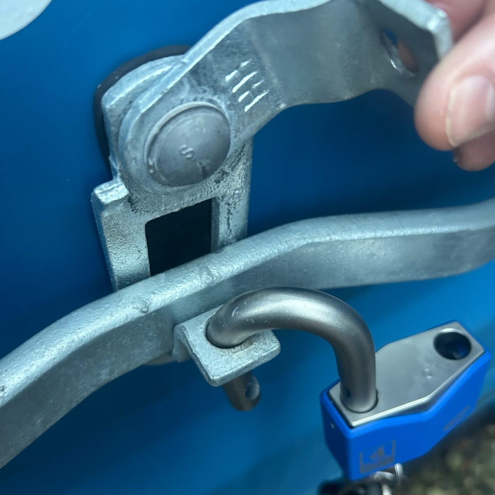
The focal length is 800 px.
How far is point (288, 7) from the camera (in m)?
0.226
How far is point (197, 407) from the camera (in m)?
0.375
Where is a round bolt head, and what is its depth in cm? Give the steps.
Location: (189, 146)
Edge pixels: (153, 177), (224, 115)
Size in the image = sqrt((224 - 153)^2 + (177 - 115)^2) = 94 px
Real size: about 2.7 cm
Distance = focal length * real size / size in the image = 800 * 2.7 / 94 = 23.0 cm
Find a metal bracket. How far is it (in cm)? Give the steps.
Location: (219, 357)
Edge pixels: (175, 343), (274, 357)
Size in the image = sqrt((274 - 175)^2 + (357 - 343)^2) = 100 px
Real size: about 3.3 cm
Distance = focal length * real size / size in the image = 800 * 3.3 / 100 = 26.4 cm
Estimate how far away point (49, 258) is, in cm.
26.5
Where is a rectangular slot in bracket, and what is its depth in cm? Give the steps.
Location: (179, 237)
Edge pixels: (149, 262), (211, 210)
Size in the image = sqrt((211 - 149)^2 + (262 - 210)^2) = 81 px
Real size: about 2.8 cm
Distance = focal length * real size / size in the image = 800 * 2.8 / 81 = 27.7 cm
